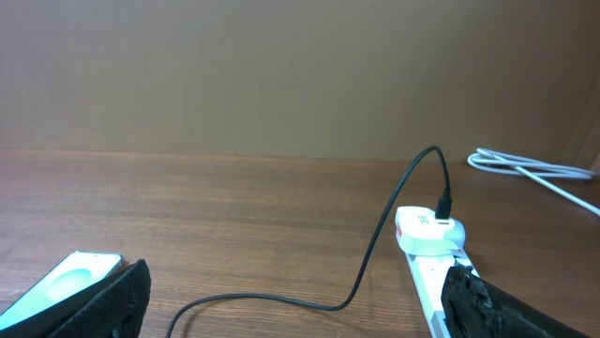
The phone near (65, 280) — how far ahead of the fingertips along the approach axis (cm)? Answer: 17.1 cm.
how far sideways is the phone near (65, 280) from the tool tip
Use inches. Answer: 9.9 in to the left.
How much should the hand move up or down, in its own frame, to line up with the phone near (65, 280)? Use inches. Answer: 6.8 in down.
